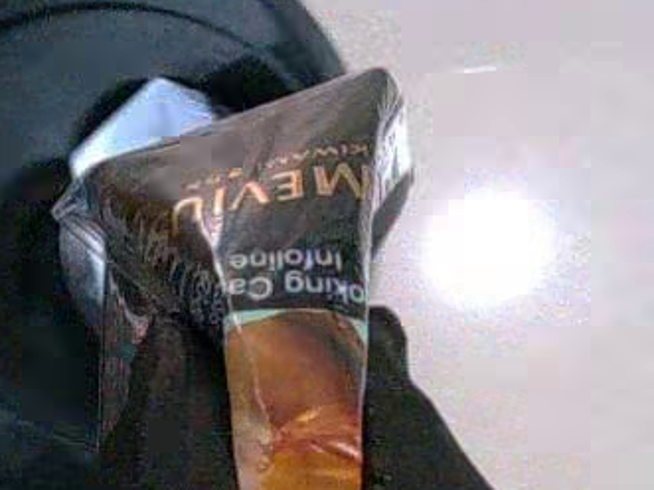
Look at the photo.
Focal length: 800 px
Which one is more in the foreground, pixel (34, 471) or pixel (6, 360)?
Answer: Pixel (34, 471)
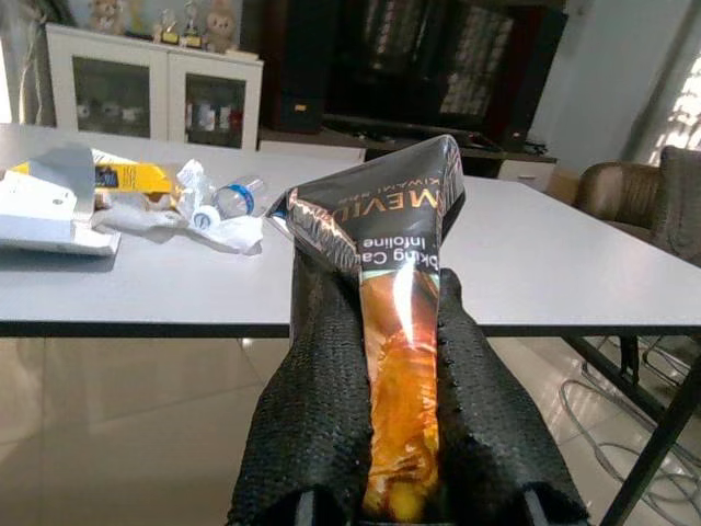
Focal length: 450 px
Which one is more in the foreground, pixel (347, 329) or pixel (29, 376)?
Answer: Pixel (347, 329)
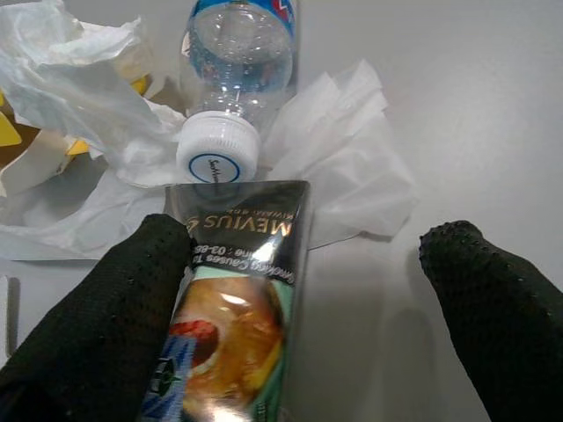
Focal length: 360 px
Which one is more in the foreground, pixel (41, 49) or pixel (386, 55)?
Answer: Pixel (41, 49)
